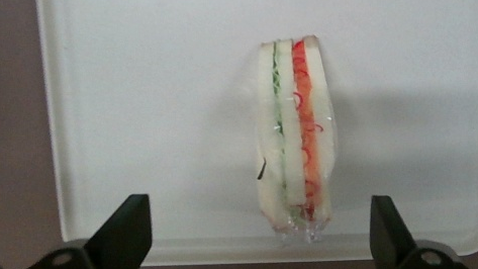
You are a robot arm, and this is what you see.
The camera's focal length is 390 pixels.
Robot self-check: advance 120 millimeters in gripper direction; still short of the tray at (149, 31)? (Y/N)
Y

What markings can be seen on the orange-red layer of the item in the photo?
Thin, curly red lines

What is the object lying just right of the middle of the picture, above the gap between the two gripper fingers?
It is a sandwich in clear plastic wrapping.

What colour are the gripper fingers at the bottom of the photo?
Black

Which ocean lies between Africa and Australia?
The Indian Ocean lies between Africa and Australia.

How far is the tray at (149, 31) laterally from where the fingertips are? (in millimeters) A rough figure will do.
left: 103

